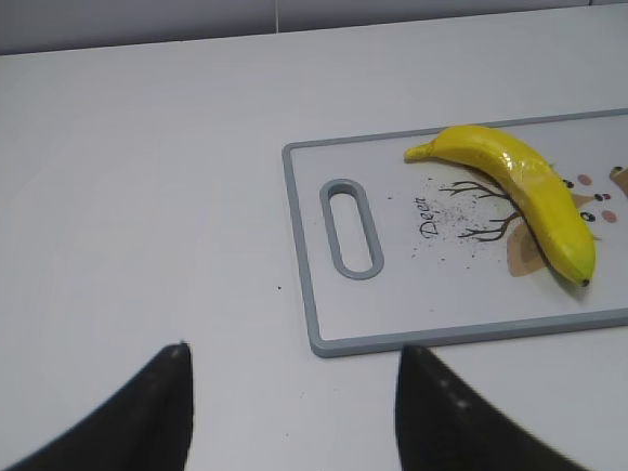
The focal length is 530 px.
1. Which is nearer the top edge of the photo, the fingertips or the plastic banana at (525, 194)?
The plastic banana at (525, 194)
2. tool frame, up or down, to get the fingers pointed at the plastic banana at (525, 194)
Down
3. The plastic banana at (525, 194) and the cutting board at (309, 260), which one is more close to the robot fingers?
The cutting board
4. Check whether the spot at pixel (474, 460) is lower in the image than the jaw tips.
Yes
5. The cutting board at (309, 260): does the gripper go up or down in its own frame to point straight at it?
Down
